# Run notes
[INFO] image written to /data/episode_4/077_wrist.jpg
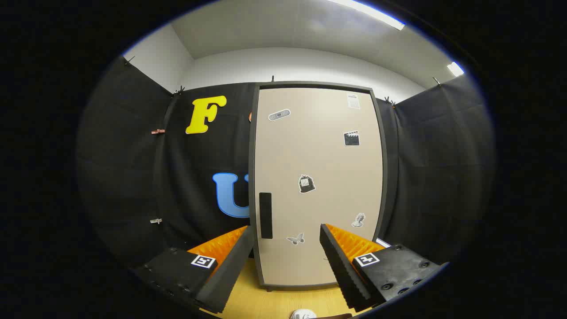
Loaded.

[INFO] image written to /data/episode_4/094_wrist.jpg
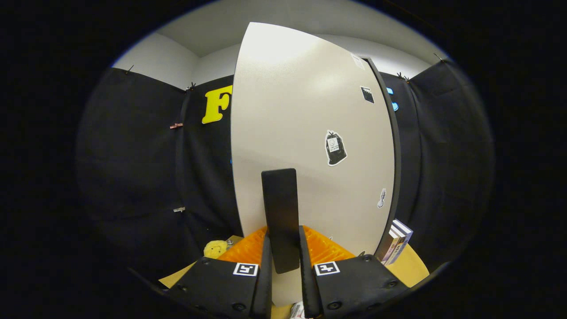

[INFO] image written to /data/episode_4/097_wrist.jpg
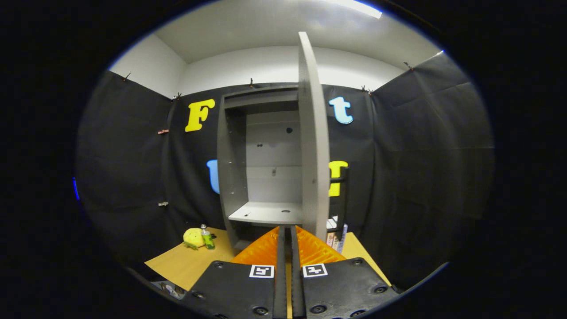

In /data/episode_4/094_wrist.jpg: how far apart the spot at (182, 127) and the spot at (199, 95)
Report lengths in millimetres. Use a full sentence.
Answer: Taking depth into account, the spot at (182, 127) and the spot at (199, 95) are 220 millimeters apart.
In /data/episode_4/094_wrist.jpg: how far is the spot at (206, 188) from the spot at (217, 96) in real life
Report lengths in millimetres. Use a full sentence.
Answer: Measured in 3D, the distance from the spot at (217, 96) to the spot at (206, 188) is 501 millimeters.
